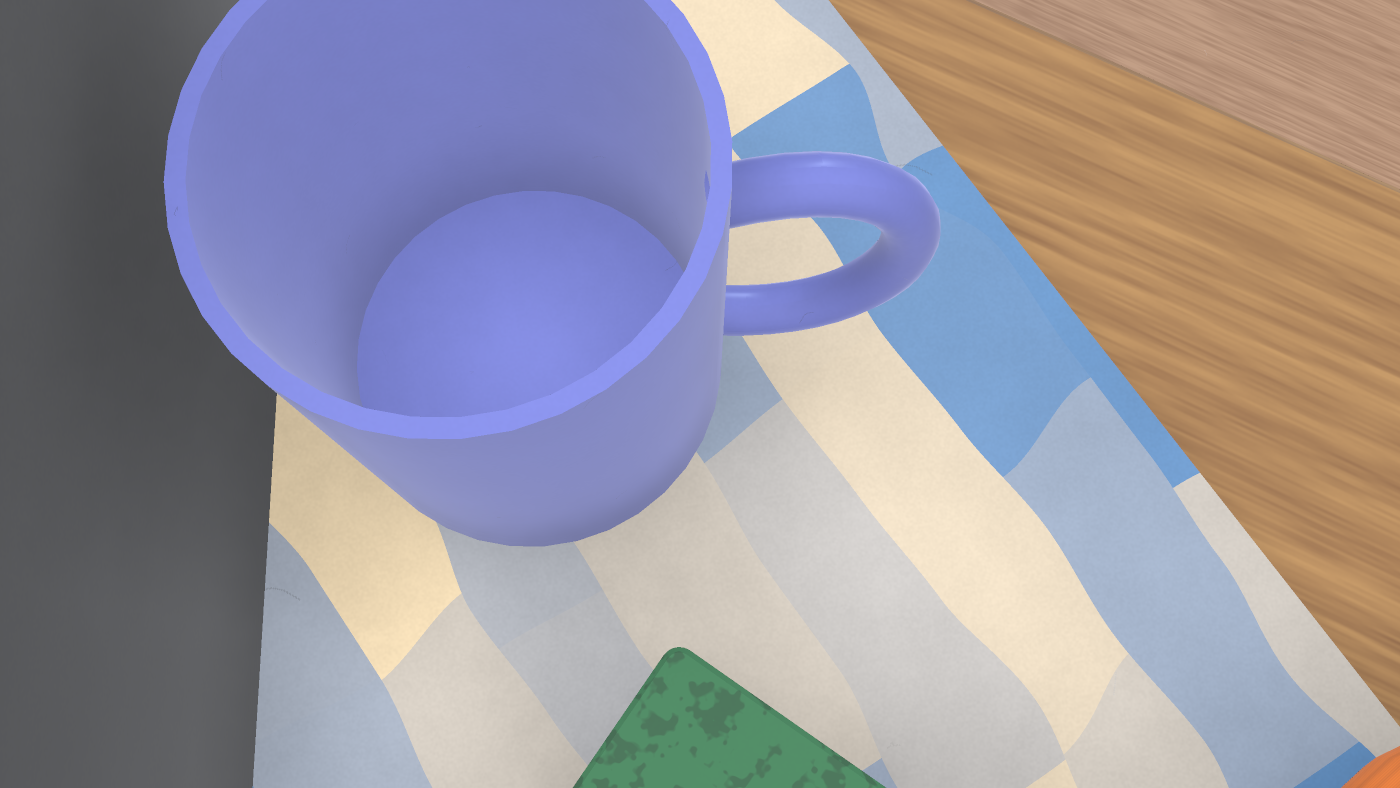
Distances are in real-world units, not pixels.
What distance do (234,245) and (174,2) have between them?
0.05 m

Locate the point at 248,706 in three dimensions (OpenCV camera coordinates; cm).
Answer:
(-8.9, 6.1, 29.2)

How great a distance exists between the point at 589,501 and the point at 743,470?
0.05 m

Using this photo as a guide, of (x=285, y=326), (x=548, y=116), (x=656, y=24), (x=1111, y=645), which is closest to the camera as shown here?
(x=656, y=24)

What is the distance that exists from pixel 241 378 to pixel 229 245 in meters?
0.07

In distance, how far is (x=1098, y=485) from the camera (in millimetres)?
309

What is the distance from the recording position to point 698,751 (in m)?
0.26

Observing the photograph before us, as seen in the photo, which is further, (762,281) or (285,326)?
(762,281)

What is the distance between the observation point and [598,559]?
305 millimetres

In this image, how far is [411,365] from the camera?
1.017 ft

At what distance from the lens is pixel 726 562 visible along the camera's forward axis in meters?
0.30

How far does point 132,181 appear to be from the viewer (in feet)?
0.77

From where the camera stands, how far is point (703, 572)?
0.30 metres

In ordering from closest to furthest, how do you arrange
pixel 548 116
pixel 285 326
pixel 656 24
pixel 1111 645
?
pixel 656 24 < pixel 285 326 < pixel 548 116 < pixel 1111 645

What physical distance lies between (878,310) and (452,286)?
91 mm

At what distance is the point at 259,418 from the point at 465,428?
0.12 m

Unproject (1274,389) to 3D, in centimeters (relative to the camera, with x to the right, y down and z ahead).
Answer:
(12.2, -0.1, 31.5)

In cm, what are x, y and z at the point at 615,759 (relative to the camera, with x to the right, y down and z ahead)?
(-1.5, 6.4, 26.2)

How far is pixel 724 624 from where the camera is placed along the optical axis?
30.2cm

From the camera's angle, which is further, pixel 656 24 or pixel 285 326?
pixel 285 326

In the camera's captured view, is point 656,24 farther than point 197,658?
No

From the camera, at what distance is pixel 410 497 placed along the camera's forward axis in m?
0.27

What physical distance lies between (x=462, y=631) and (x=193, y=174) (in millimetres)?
123
